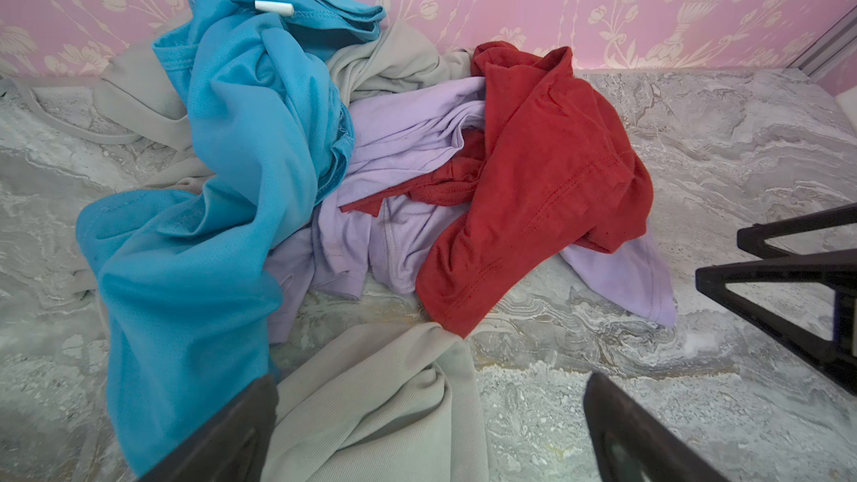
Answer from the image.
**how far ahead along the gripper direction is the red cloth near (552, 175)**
roughly 161 mm

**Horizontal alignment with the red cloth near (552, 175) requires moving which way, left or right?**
right

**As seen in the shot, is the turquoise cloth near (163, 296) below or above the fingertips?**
above

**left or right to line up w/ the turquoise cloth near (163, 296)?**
left

